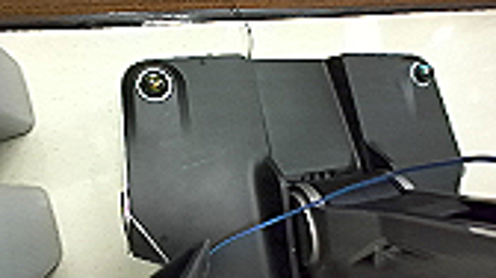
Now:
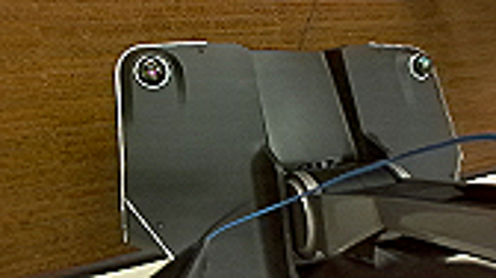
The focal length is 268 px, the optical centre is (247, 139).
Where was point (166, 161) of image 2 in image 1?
[170, 174]
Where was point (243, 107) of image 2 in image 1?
[246, 119]
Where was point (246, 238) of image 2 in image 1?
[250, 251]
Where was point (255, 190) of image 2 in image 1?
[258, 202]
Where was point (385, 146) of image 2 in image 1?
[388, 156]
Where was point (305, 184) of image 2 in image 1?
[308, 196]
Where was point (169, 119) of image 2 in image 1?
[172, 132]
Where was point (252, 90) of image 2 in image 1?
[254, 101]
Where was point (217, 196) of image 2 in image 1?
[220, 209]
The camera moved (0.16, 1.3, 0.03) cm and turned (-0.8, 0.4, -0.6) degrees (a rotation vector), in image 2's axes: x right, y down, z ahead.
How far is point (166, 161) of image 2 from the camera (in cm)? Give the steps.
Same point in image 1: (170, 174)
Lens distortion: small
With the camera's turn undone = (170, 174) rotated by (0.8, -0.4, 0.6) degrees = (168, 169)
Parallax in y = 169 − 161 = 8 px, too small to triangulate
Estimated depth ≈ 40.1 cm
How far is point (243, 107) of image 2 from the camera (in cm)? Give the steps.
Same point in image 1: (246, 119)
Lens distortion: small
With the camera's turn undone = (246, 119) rotated by (0.8, -0.4, 0.6) degrees = (244, 115)
Parallax in y = 115 − 107 = 8 px, too small to triangulate
Estimated depth ≈ 44.6 cm
